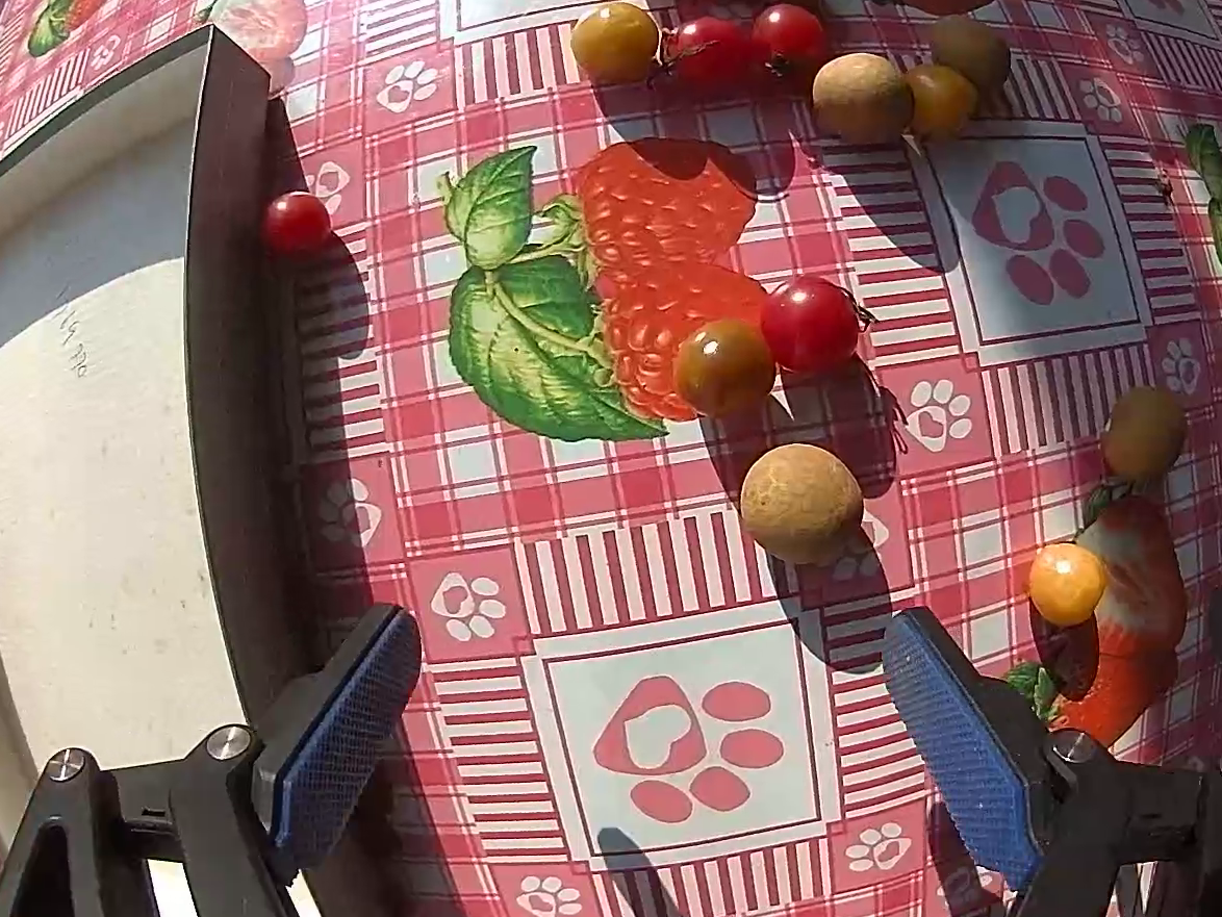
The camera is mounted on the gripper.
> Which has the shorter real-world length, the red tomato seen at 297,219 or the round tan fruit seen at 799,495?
red tomato
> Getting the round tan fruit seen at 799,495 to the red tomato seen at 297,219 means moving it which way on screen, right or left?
left
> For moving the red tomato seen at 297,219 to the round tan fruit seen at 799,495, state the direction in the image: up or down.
down
